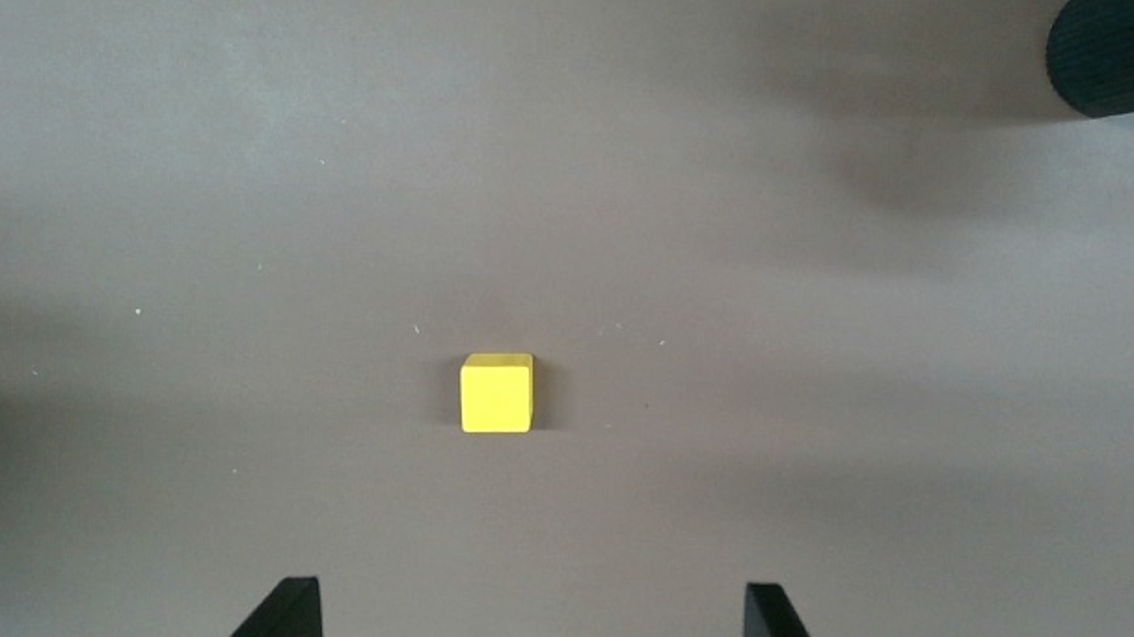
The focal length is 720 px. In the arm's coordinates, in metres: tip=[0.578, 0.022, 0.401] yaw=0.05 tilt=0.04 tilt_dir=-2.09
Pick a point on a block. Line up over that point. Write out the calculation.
Block: at (496, 393)
Spot straight below the gripper: (580, 336)
Gap right in the image ≈ -0.060 m
Gap up in the image ≈ -0.034 m
Image right, in the arm's axes = (cos(yaw), sin(yaw)) = (cos(0.05), sin(0.05)) = (0.999, 0.050)
Image up, in the arm's axes = (-sin(yaw), cos(yaw)) = (-0.050, 0.999)
Move = gap right × image right + gap up × image up = -0.060 × (0.999, 0.050) + (-0.034) × (-0.050, 0.999) = (-0.058, -0.037) m
New position = tip + move = (0.578, 0.022) + (-0.058, -0.037) = (0.520, -0.015) m
Length of the move = √((-0.058)² + (-0.037)²) = 0.069 m
Lined up already (within 0.02 m)? 0.069 ≥ 0.02, so no
